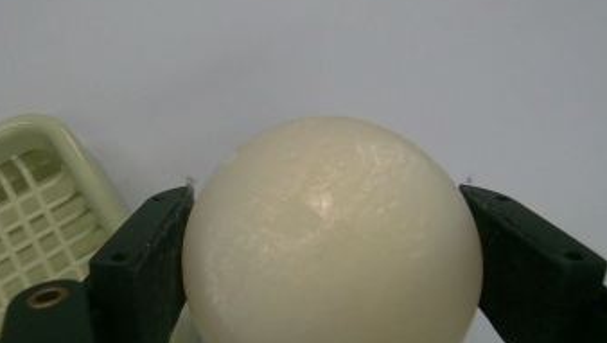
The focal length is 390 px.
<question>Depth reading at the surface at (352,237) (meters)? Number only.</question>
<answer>0.072</answer>
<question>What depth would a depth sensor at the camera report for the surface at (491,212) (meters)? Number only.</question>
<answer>0.085</answer>
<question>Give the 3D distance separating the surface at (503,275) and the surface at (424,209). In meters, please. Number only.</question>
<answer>0.022</answer>
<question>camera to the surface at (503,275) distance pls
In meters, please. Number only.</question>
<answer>0.081</answer>
